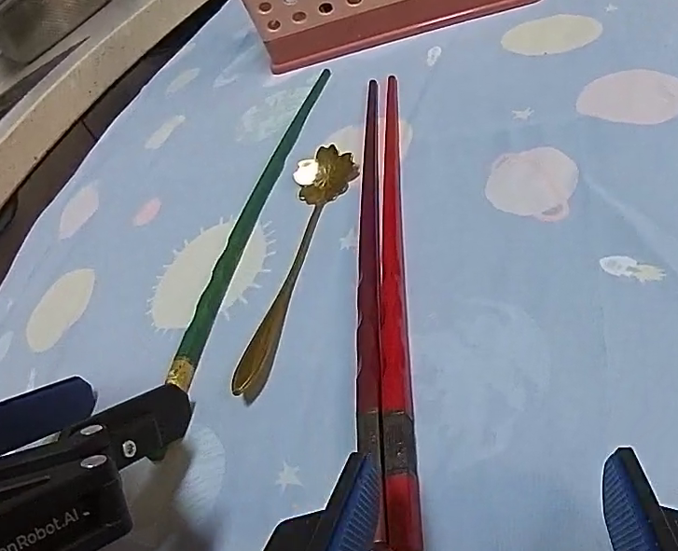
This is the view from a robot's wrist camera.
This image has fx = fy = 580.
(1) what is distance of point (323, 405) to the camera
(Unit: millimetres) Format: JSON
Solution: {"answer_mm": 174}
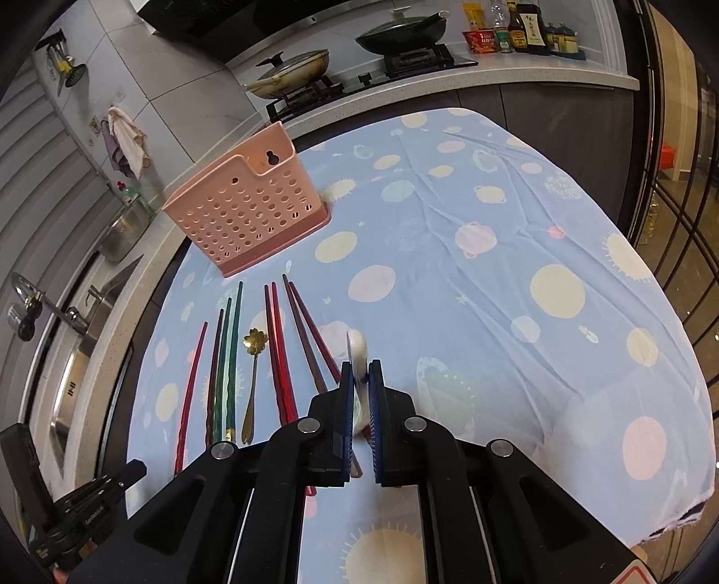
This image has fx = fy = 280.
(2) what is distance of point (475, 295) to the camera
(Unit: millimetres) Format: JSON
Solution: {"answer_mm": 219}
